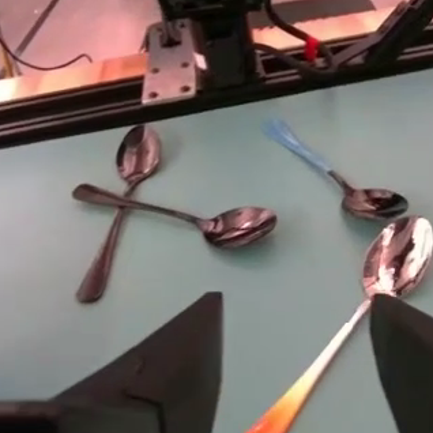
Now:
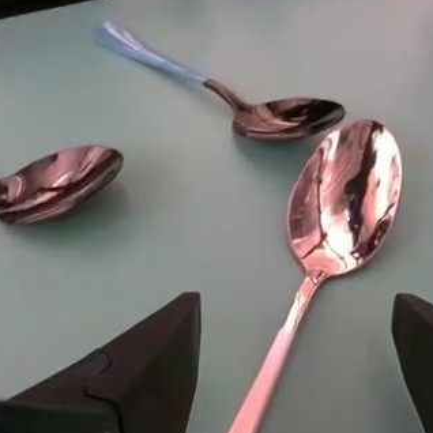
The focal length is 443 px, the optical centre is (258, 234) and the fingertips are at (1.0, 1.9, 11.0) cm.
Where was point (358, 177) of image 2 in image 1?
[401, 254]
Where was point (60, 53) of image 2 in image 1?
[244, 140]
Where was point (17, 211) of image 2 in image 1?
[220, 240]
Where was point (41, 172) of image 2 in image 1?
[232, 218]
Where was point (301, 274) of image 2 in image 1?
[364, 297]
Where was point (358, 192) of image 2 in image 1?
[400, 261]
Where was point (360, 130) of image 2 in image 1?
[410, 222]
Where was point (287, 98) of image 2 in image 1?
[377, 188]
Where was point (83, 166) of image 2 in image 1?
[258, 220]
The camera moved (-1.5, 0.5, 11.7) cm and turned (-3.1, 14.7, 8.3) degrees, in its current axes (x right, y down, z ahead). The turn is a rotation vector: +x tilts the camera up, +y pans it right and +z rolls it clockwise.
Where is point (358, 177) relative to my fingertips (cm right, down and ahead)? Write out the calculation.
Match in image 1: (401, 254)
Lens distortion: small
Corrected for the turn = (401, 254) rotated by (3.1, -14.7, -8.3) degrees = (283, 218)
Disparity in x = 283 - 358 = -75 px
Pixels from centre = 283 - 258 = 25 px
Depth = (focal length * move right - pixels from centre * move ahead) / disparity = (443 * (-1.5) - 25 * 11.7) / (-75) = (-664.5 - 292.5) / (-75) = -957 / (-75) = 12.8 cm
Right of the camera = (x - centre x) * depth / focal length = (358 - 258) * 12.8 / 443 = 2.9 cm
Down from the camera = (y - centre y) * depth / focal length = (177 - 234) * 12.8 / 443 = -1.6 cm
From the fingertips = (right, down, depth) - fingertips = (2.9, -1.6, 12.8) - (1.0, 1.9, 11.0) = (1.9, -3.5, 1.8) cm
Is that point where the fingertips would close? no
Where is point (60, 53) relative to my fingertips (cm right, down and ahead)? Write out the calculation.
Match in image 1: (244, 140)
Lens distortion: small
Corrected for the turn = (244, 140) rotated by (3.1, -14.7, -8.3) degrees = (110, 121)
Disparity in y = 121 - 53 = 68 px
Pixels from centre = 121 - 234 = -113 px
Depth = (focal length * move down - pixels from centre * move ahead) / disparity = (443 * 0.5 - (-113) * 11.7) / 68 = (221.5 - (-1322.1)) / 68 = 1543.6 / 68 = 22.7 cm
Right of the camera = (x - centre x) * depth / focal length = (60 - 258) * 22.7 / 443 = -10.1 cm
Down from the camera = (y - centre y) * depth / focal length = (53 - 234) * 22.7 / 443 = -9.3 cm
From the fingertips = (right, down, depth) - fingertips = (-10.1, -9.3, 22.7) - (1.0, 1.9, 11.0) = (-11.1, -11.2, 11.7) cm
Is that point where the fingertips would close? no
